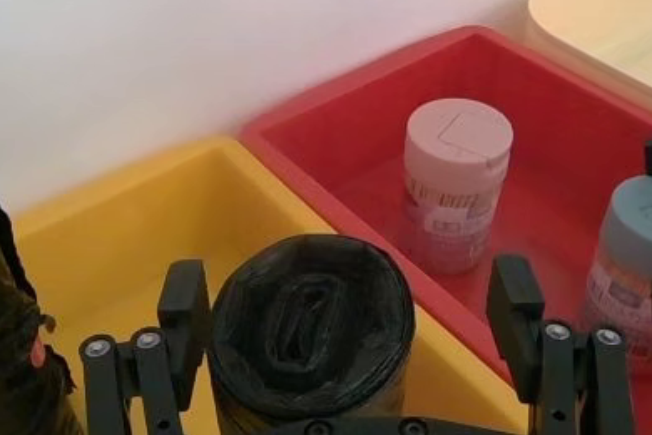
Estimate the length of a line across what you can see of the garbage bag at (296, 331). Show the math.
True span ≈ 4.5 cm
Edge pixels: (209, 345), (415, 314)
Span in pixels = √((415 - 209)² + (345 - 314)²) = 208 px
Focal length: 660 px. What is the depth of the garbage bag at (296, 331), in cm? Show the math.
Distance = focal length · true span / span in pixels = 660 · 4.5 / 208 = 14.3 cm
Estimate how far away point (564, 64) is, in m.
0.375
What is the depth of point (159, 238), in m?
0.328
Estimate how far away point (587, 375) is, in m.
0.142
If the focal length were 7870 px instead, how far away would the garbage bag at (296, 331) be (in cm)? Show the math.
Distance = focal length · true span / span in pixels = 7870 · 4.5 / 208 = 170.3 cm
